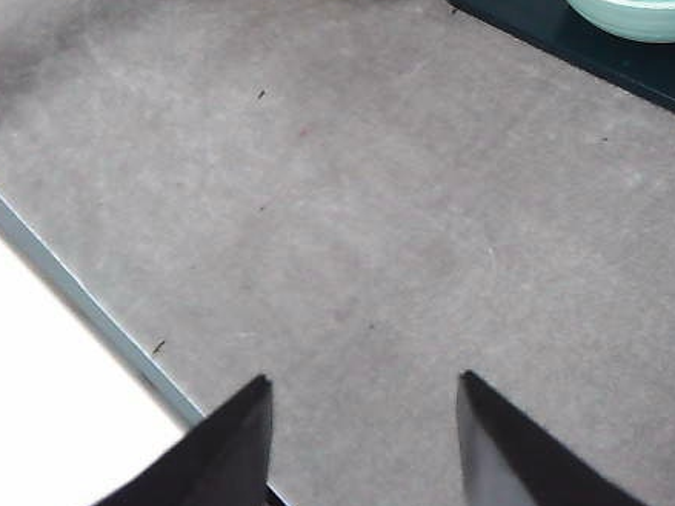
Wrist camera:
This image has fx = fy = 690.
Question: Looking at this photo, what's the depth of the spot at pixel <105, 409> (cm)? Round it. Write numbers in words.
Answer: thirty-seven centimetres

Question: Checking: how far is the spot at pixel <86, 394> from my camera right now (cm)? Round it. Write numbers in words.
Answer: thirty-eight centimetres

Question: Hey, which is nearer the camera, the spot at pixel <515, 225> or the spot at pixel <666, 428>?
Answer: the spot at pixel <666, 428>

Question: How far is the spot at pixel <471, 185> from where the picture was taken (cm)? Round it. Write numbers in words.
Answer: thirty-four centimetres

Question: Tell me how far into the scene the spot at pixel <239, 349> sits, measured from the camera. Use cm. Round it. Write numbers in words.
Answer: thirty-five centimetres

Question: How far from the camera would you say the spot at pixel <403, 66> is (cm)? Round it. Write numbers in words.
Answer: thirty-eight centimetres

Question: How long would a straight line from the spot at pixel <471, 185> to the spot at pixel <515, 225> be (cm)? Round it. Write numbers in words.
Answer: three centimetres

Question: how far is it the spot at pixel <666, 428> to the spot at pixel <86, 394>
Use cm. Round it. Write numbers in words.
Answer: twenty-eight centimetres

